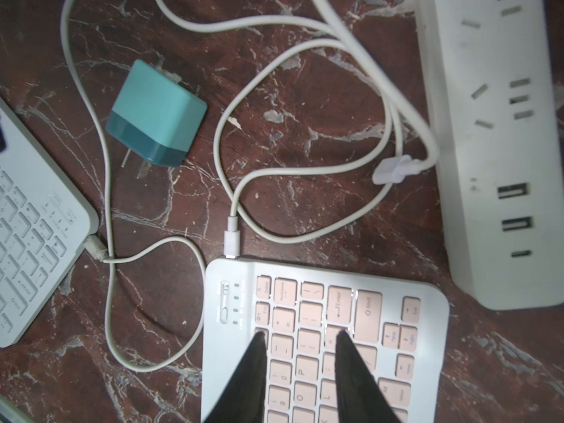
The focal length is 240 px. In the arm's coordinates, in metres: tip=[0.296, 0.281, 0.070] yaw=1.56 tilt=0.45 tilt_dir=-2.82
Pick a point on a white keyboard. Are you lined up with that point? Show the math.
White keyboard: at (296, 303)
Going straight down, the gripper lands at: (313, 293)
Error right in the image: about -0.011 m
Error up in the image: about -0.007 m
Image right, in the arm's axes = (cos(yaw), sin(yaw)) = (cos(1.56), sin(1.56)) = (0.011, 1.000)
Image up, in the arm's axes = (-sin(yaw), cos(yaw)) = (-1.000, 0.011)
Move = error right * image right + error up * image up = -0.011 * (0.011, 1.000) + (-0.007) * (-1.000, 0.011) = (0.007, -0.011) m
Target = tip + move = (0.296, 0.281) + (0.007, -0.011) = (0.303, 0.270) m
Distance to move = sqrt(0.007^2 + (-0.011)^2) = 0.013 m
Lined up (within 0.02 m)? 0.013 < 0.02, so yes
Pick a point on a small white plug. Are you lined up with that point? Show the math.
Small white plug: at (386, 175)
Going straight down, the gripper lands at: (313, 293)
Error right in the image: about 0.038 m
Error up in the image: about 0.065 m
Image right, in the arm's axes = (cos(yaw), sin(yaw)) = (cos(1.56), sin(1.56)) = (0.011, 1.000)
Image up, in the arm's axes = (-sin(yaw), cos(yaw)) = (-1.000, 0.011)
Move = error right * image right + error up * image up = 0.038 * (0.011, 1.000) + 0.065 * (-1.000, 0.011) = (-0.065, 0.039) m
Target = tip + move = (0.296, 0.281) + (-0.065, 0.039) = (0.231, 0.320) m
Distance to move = sqrt((-0.065)^2 + 0.039^2) = 0.076 m
Lined up (within 0.02 m)? 0.076 >= 0.02, so no
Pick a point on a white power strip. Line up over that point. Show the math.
White power strip: at (484, 56)
Going straight down, the gripper lands at: (313, 293)
Error right in the image: about 0.078 m
Error up in the image: about 0.113 m
Image right, in the arm's axes = (cos(yaw), sin(yaw)) = (cos(1.56), sin(1.56)) = (0.011, 1.000)
Image up, in the arm's axes = (-sin(yaw), cos(yaw)) = (-1.000, 0.011)
Move = error right * image right + error up * image up = 0.078 * (0.011, 1.000) + 0.113 * (-1.000, 0.011) = (-0.112, 0.079) m
Target = tip + move = (0.296, 0.281) + (-0.112, 0.079) = (0.184, 0.360) m
Distance to move = sqrt((-0.112)^2 + 0.079^2) = 0.137 m
Lined up already (within 0.02 m)? 0.137 >= 0.02, so no
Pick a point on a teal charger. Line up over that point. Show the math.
Teal charger: at (155, 118)
Going straight down, the gripper lands at: (313, 293)
Error right in the image: about -0.088 m
Error up in the image: about 0.096 m
Image right, in the arm's axes = (cos(yaw), sin(yaw)) = (cos(1.56), sin(1.56)) = (0.011, 1.000)
Image up, in the arm's axes = (-sin(yaw), cos(yaw)) = (-1.000, 0.011)
Move = error right * image right + error up * image up = -0.088 * (0.011, 1.000) + 0.096 * (-1.000, 0.011) = (-0.097, -0.087) m
Target = tip + move = (0.296, 0.281) + (-0.097, -0.087) = (0.199, 0.194) m
Distance to move = sqrt((-0.097)^2 + (-0.087)^2) = 0.130 m
Lined up already (within 0.02 m)? 0.130 >= 0.02, so no
